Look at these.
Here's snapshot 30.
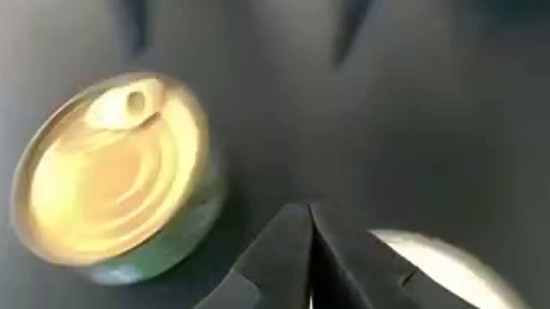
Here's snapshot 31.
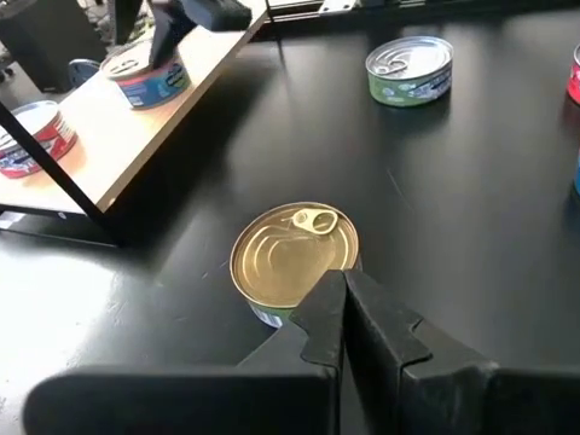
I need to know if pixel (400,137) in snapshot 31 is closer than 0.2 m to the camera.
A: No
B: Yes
A
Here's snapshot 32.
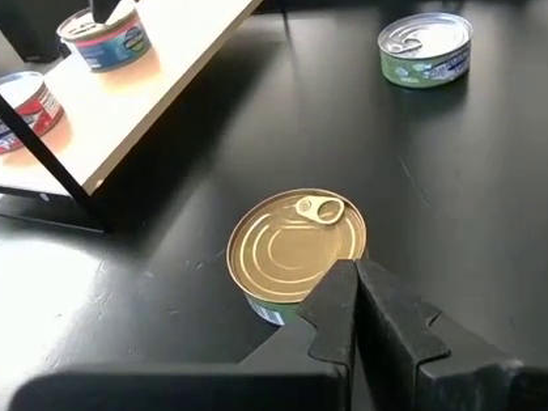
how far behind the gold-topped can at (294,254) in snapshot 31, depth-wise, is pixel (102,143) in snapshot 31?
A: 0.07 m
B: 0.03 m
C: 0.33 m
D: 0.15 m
D
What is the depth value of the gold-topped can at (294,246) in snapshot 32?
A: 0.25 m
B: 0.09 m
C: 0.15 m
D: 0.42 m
A
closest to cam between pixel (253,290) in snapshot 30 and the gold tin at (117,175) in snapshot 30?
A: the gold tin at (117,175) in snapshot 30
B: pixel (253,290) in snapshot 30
B
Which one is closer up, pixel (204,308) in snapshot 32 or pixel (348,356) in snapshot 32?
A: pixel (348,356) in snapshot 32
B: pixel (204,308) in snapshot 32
A
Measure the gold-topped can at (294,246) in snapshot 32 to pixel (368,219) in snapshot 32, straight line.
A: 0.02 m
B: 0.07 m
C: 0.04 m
B
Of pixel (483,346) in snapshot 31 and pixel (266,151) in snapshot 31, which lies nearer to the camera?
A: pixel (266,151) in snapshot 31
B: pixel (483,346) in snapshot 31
B
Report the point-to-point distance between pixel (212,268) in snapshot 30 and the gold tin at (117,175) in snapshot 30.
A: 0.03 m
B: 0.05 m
B
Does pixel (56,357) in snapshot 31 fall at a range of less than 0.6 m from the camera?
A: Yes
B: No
A
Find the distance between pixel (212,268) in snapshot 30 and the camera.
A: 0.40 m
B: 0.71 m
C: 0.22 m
C
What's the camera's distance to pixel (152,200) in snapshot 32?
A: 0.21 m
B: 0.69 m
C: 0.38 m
C
